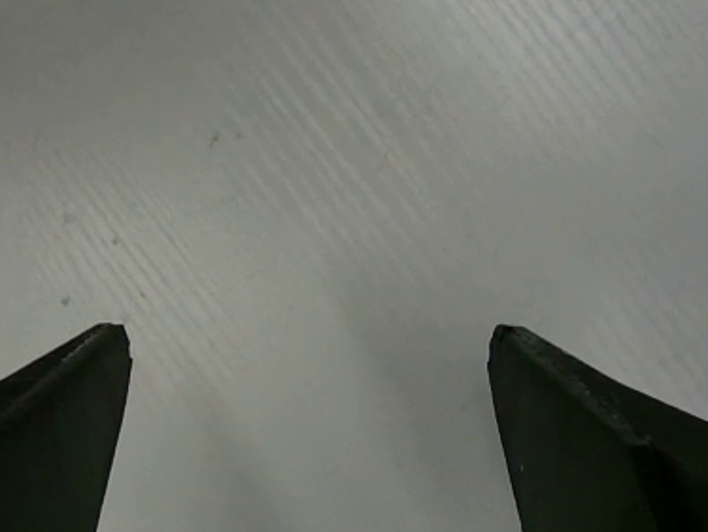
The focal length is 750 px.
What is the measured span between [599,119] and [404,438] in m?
0.099

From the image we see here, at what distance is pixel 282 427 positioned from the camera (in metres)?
0.213

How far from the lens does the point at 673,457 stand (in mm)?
82

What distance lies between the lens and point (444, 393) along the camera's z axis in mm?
205

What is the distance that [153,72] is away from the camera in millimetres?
213

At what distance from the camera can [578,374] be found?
0.114m

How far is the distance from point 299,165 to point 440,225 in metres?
0.043

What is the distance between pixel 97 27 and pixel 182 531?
0.500 feet

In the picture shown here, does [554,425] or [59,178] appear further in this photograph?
[59,178]

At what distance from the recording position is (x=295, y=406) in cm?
21.2

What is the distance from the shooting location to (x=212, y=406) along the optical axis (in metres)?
0.216

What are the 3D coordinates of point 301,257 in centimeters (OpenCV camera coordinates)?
(-1.5, -0.2, 20.9)

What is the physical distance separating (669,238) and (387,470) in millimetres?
96

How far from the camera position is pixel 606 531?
0.305 ft

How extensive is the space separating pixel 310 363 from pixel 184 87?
8.7 cm

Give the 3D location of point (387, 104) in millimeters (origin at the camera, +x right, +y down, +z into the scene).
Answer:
(9, -44, 203)

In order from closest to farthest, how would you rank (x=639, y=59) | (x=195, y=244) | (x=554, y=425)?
(x=554, y=425) < (x=639, y=59) < (x=195, y=244)

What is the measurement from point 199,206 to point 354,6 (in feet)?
0.234

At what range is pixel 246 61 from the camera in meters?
0.209

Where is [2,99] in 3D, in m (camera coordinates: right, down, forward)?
(-0.109, -0.052, 0.222)

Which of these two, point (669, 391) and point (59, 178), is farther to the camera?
point (59, 178)

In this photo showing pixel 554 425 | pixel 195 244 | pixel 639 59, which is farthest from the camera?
pixel 195 244

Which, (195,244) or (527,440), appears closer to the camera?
(527,440)
